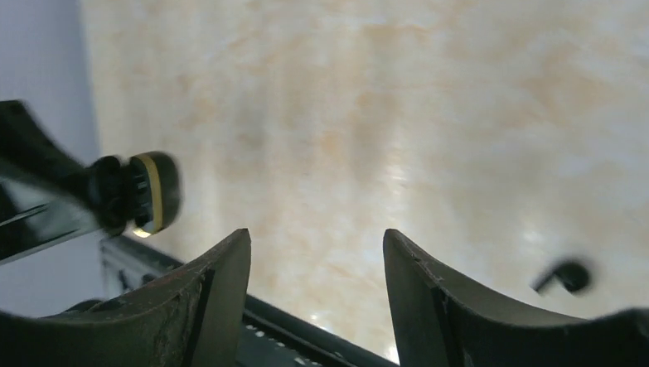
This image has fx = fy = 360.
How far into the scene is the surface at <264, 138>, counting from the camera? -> About 13.8 inches from the camera.
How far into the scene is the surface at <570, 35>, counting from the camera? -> About 7.2 inches from the camera.
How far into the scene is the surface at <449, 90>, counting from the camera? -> About 9.0 inches from the camera.
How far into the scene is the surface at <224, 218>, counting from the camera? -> About 16.5 inches from the camera.
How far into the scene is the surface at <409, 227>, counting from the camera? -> About 10.3 inches from the camera.
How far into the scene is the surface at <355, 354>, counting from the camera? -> About 12.5 inches from the camera.
